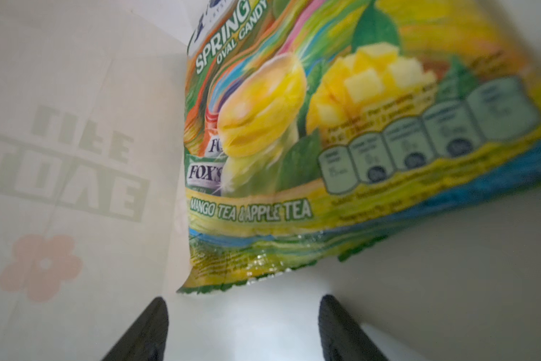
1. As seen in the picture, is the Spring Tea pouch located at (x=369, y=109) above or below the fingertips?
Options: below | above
above
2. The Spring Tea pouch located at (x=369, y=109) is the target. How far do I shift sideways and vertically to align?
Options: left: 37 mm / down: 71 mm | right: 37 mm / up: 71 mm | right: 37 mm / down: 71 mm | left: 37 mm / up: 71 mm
right: 37 mm / up: 71 mm
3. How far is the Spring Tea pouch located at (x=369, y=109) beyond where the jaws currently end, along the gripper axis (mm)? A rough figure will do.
10 mm
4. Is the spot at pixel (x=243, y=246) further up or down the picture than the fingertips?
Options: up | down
up
